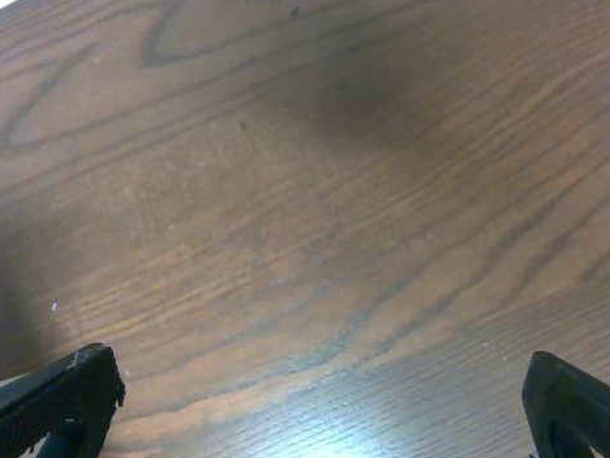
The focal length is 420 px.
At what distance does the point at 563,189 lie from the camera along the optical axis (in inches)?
9.92

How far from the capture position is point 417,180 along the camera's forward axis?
10.53 inches

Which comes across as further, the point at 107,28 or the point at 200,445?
the point at 107,28

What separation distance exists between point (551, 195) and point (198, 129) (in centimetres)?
23.4

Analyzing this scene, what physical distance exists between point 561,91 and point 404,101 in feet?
0.32

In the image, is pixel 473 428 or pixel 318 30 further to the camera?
pixel 318 30

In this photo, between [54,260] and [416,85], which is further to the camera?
[54,260]

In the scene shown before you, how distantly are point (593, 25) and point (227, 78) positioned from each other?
239 millimetres

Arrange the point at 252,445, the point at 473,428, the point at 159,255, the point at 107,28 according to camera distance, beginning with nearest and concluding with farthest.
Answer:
the point at 473,428, the point at 252,445, the point at 159,255, the point at 107,28

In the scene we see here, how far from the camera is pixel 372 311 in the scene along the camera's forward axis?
0.26 meters

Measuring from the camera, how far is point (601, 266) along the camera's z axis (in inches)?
9.62

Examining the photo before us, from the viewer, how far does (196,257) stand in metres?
0.29

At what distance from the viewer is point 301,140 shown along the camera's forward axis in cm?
28.3

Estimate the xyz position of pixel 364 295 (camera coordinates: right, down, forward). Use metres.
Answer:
(0.038, 0.042, 0.266)

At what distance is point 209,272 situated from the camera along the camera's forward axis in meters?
0.28

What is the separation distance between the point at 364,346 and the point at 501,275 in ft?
0.31

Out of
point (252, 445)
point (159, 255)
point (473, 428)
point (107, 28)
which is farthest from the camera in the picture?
point (107, 28)

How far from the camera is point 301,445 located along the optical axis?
264 mm

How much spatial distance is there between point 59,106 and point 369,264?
0.835 ft

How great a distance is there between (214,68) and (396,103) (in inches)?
5.10

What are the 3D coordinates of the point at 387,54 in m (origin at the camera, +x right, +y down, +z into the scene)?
(0.055, -0.116, 0.279)

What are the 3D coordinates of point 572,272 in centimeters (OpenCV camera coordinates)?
(16.0, 2.6, 24.7)

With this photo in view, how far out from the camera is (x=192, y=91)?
0.30 meters
